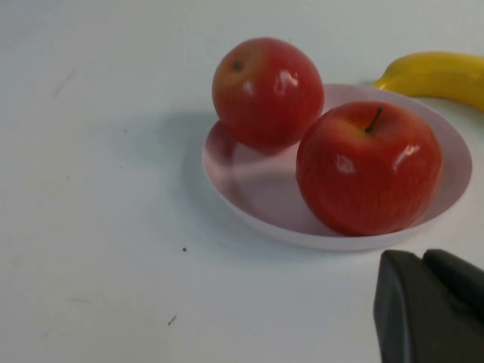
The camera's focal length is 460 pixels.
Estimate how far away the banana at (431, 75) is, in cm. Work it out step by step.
True size ≈ 3.7 cm
Edge pixels: (428, 96), (436, 52)
Size in pixels = √((436 - 428)² + (96 - 52)²) = 45 px
Depth = focal length × true size / size in pixels = 460 × 3.7 / 45 = 37.8 cm
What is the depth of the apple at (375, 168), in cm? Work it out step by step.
True size ≈ 7.9 cm
Edge pixels: (296, 168), (442, 168)
Size in pixels = 442 - 296 = 146 px
Depth = focal length × true size / size in pixels = 460 × 7.9 / 146 = 24.9 cm
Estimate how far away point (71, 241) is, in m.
0.297
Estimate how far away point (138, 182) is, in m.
0.338
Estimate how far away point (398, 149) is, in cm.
23.8
